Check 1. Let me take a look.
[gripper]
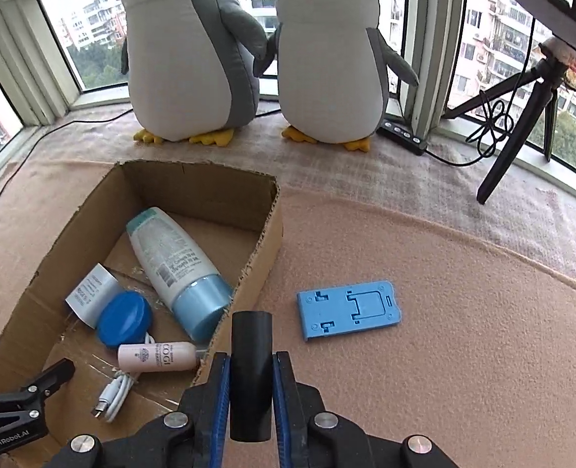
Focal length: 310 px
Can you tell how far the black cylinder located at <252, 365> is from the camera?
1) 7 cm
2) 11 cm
2
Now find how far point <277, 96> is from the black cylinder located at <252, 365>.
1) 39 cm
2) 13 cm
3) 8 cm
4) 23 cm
1
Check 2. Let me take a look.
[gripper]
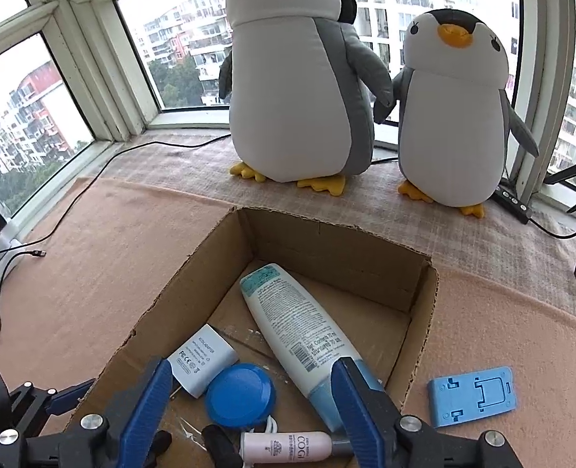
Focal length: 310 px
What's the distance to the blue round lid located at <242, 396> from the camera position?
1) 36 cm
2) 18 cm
2
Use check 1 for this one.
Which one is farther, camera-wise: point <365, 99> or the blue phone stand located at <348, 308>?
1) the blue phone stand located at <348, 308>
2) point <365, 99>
2
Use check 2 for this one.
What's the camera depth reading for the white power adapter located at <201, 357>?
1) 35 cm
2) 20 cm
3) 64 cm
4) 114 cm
2
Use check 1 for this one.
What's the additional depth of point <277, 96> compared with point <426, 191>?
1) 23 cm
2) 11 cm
2
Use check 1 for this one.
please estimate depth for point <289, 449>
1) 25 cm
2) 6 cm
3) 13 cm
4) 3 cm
2
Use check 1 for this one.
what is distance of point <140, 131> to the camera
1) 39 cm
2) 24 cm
1
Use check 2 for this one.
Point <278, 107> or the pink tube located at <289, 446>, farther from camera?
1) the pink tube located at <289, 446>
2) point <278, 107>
2
